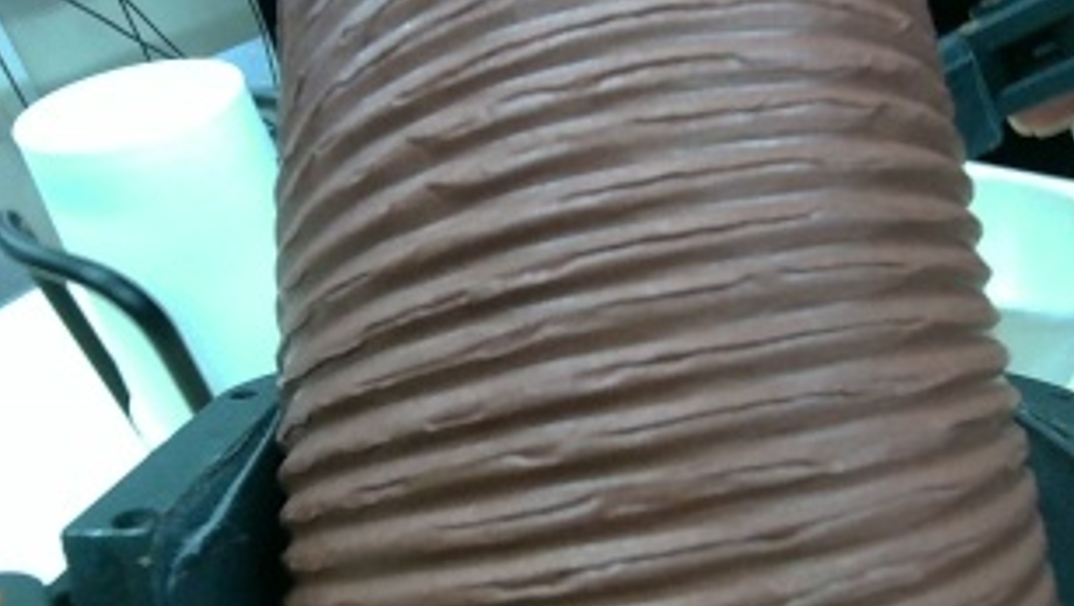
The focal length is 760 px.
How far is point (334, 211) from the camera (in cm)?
6.3
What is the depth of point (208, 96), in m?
0.185
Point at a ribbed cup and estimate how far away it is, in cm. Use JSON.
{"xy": [641, 352], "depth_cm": 5.3}
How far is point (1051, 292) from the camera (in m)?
0.240
